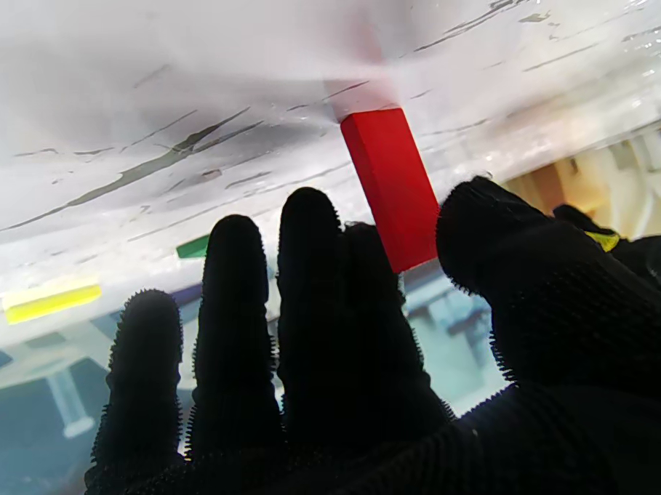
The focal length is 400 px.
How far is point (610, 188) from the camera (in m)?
1.609
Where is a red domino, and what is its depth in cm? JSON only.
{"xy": [375, 129], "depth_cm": 10.0}
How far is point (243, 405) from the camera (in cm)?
10.0
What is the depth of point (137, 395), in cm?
10.8
